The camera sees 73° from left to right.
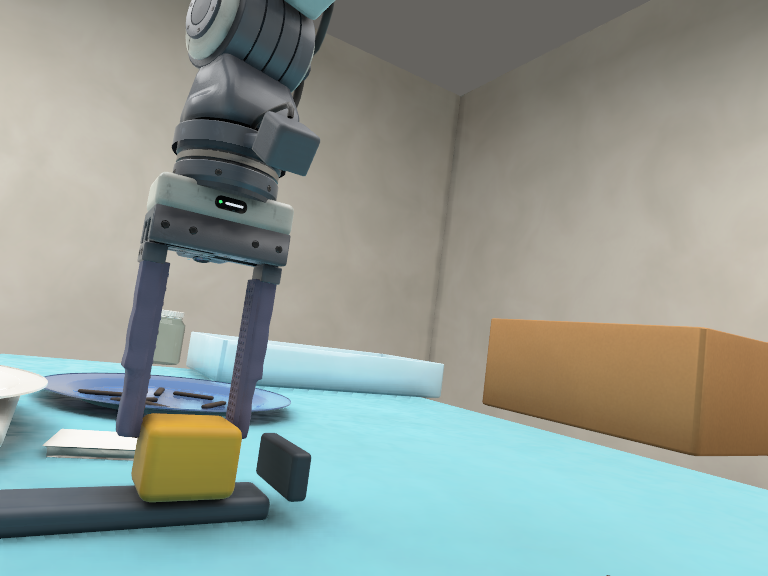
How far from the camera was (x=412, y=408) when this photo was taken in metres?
0.946

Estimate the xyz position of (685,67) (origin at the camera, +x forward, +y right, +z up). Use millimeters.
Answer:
(2184, 1263, 924)

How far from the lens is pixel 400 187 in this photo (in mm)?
3226

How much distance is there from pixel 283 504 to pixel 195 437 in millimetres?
89

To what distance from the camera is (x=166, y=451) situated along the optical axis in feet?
0.892

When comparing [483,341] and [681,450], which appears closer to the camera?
[681,450]

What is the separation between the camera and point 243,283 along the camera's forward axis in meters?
2.692

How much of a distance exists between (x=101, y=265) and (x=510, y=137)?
225.0 centimetres

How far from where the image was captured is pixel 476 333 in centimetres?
298.6

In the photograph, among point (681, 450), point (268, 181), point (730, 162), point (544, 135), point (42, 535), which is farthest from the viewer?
point (544, 135)

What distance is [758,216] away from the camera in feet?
6.097

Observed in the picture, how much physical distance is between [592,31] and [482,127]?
0.811 meters

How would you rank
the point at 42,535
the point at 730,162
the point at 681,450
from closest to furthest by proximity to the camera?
the point at 42,535, the point at 681,450, the point at 730,162

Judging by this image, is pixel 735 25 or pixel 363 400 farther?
pixel 735 25

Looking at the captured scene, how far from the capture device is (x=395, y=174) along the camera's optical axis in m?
3.208

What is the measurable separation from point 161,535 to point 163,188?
18.3 centimetres

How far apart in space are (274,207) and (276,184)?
0.015 meters

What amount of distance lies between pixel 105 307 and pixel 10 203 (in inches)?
22.16

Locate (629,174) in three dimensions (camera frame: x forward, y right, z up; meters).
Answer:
(2.323, 1.094, 0.506)

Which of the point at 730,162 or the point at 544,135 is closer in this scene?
the point at 730,162

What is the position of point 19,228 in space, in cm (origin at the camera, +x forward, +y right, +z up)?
(219.0, -153.2, 25.0)

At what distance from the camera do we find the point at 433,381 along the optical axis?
1.194 metres

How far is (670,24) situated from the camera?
2.275 metres
